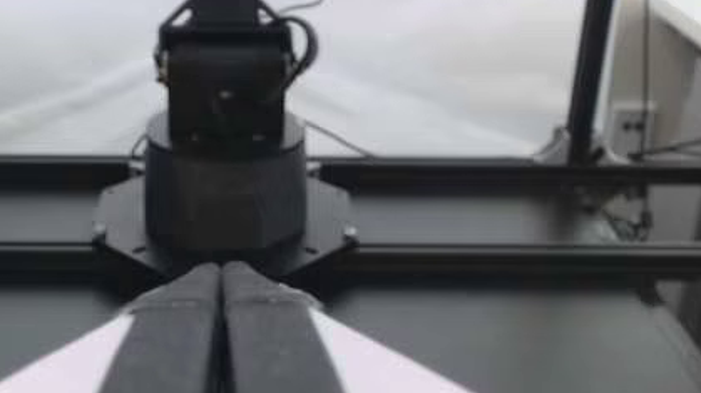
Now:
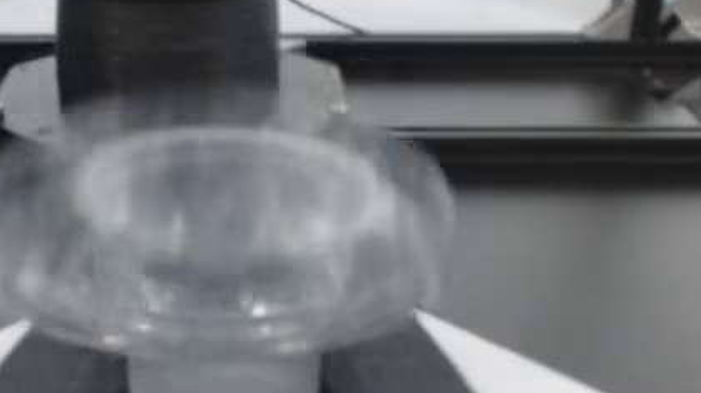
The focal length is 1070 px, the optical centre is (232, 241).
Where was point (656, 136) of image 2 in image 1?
[581, 252]
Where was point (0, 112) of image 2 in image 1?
[103, 233]
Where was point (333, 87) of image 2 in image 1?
[345, 212]
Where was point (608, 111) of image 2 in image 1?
[550, 223]
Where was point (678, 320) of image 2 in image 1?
out of view
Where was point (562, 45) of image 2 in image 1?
[518, 168]
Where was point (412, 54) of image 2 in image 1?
[403, 174]
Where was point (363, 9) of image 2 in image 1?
[363, 126]
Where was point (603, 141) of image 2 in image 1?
[542, 255]
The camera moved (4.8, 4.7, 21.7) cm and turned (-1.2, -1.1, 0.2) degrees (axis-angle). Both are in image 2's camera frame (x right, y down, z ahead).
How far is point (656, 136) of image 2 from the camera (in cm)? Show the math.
Same point in image 1: (581, 252)
Lens distortion: small
Without the rotation = (581, 252) rotated by (1.2, 1.1, -0.2) degrees = (604, 228)
Shift in y = 228 - 136 = 92 px
Pixels from centre = 228 - 241 = -13 px
Depth = (focal length · move down - pixels from centre · move ahead) / shift = (1070 · 4.7 - (-13) · 21.7) / 92 = (5029 - (-282.1)) / 92 = 5311.1 / 92 = 57.7 cm
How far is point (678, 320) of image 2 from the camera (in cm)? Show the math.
Same point in image 1: out of view, so can't triangulate
Estimated depth ≈ 43.9 cm
